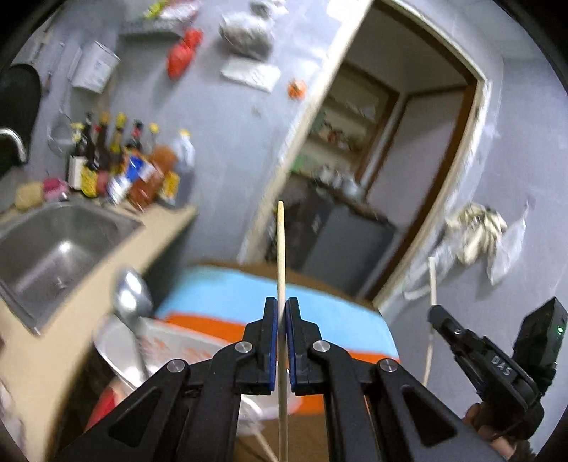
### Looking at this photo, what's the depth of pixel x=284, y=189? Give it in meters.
approximately 2.015 m

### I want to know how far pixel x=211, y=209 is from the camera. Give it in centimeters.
approximately 73.6 cm

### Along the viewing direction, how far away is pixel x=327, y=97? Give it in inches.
approximately 63.1 in

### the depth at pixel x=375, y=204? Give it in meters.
approximately 1.643 m

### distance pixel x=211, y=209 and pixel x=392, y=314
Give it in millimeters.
approximately 1004 mm

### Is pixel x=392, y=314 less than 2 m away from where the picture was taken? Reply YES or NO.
YES

